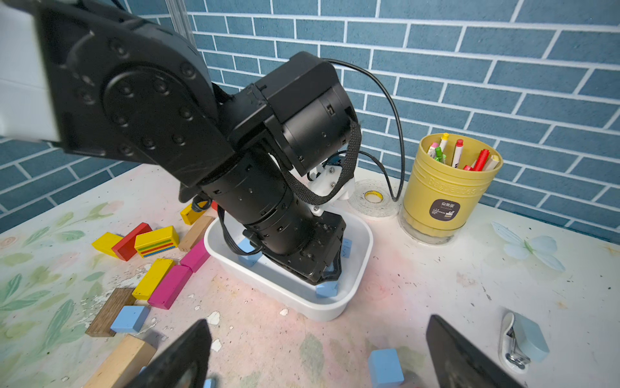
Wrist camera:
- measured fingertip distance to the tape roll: 42 centimetres
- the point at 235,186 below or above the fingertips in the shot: above
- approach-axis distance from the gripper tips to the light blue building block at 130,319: 13 centimetres
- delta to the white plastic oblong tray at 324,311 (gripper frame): 1 centimetre to the right; 14 centimetres down; 12 centimetres forward
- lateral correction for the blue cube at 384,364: right
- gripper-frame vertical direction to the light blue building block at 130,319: down
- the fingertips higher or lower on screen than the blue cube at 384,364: higher
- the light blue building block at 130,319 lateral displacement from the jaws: 25 centimetres to the left
